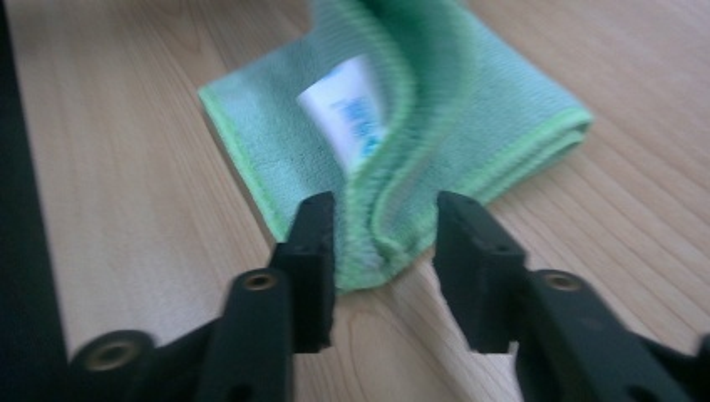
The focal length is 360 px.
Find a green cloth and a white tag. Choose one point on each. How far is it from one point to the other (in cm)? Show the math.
Green cloth: pixel (484, 121), depth ≈ 15.1 cm
White tag: pixel (324, 99), depth ≈ 12.8 cm
Difference across the image ≈ 6.5 cm
Depth difference = 15.1 - 12.8 = 2.3 cm
Total distance = √(difference across the image² + depth difference²) = √(6.5² + 2.3²) = 6.9 cm
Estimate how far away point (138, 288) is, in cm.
14.7
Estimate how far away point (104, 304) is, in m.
0.15
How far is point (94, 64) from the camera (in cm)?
21.6
